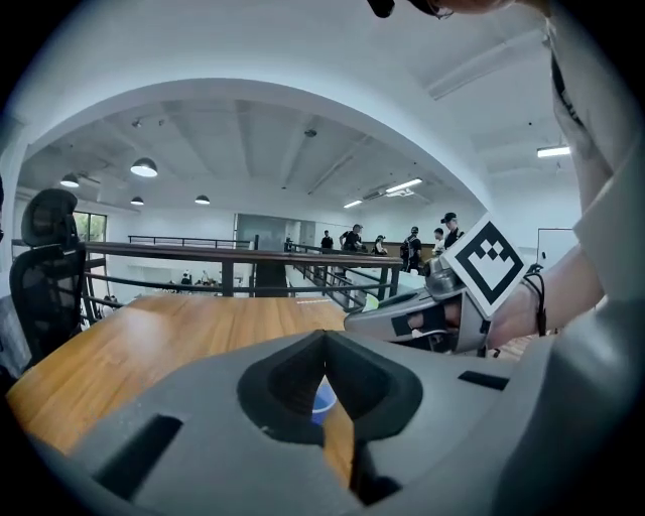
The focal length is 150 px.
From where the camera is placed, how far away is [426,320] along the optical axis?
4.70 inches

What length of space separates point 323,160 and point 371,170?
1488 mm

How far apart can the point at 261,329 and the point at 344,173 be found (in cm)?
509.2

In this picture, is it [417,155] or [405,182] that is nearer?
[417,155]

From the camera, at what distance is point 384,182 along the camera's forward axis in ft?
15.430

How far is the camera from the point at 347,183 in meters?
5.202

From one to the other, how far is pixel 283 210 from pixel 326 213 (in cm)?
177.6

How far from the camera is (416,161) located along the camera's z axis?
4.780ft

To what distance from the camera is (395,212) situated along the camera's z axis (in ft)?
17.778

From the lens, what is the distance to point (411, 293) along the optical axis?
17.9cm

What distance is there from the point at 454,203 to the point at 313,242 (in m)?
5.024

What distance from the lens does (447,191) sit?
12.160ft

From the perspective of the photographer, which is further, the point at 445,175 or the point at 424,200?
the point at 424,200

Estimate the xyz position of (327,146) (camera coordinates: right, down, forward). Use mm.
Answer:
(120, -2881, 3465)

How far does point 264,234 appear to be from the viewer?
6374 millimetres

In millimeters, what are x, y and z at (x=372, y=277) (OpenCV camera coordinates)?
(547, 230, 1612)

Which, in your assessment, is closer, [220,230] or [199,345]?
[199,345]
